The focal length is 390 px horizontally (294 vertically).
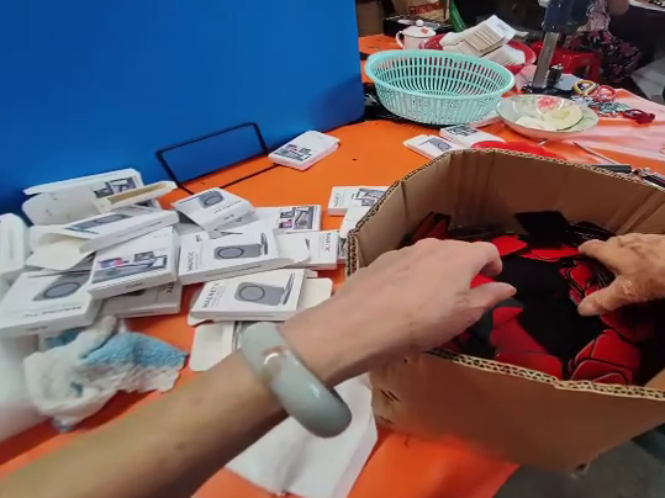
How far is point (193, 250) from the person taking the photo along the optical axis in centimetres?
48.9

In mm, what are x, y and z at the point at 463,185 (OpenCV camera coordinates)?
(133, -86, 383)

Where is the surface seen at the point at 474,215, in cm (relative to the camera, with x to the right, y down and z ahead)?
(16.3, -4.9, 43.6)

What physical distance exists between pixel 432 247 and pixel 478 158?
175mm

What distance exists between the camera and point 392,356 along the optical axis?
180mm

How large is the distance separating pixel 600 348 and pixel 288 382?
235 mm

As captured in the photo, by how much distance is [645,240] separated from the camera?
0.227 metres

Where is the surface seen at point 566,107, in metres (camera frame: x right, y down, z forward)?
(0.466, -0.378, 0.659)

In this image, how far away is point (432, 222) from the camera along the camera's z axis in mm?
391

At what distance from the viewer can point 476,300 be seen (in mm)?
211

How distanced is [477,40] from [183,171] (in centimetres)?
74.2

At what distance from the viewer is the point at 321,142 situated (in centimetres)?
70.5

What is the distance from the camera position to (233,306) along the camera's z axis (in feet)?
1.476

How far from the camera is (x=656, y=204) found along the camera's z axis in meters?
0.281

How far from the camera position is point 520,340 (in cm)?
29.4
